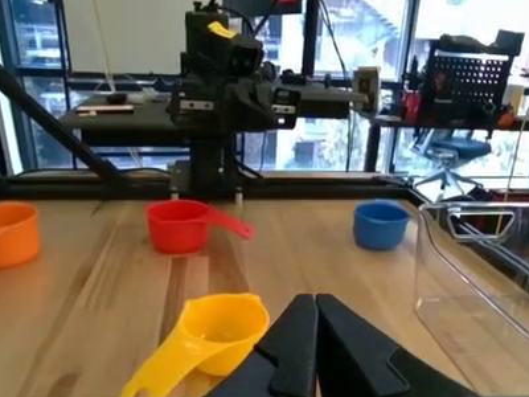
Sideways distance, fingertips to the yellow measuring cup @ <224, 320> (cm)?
5.8 to the left
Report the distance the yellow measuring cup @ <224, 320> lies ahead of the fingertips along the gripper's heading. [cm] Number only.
23.1
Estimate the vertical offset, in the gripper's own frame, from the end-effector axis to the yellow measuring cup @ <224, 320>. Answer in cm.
14.5 down
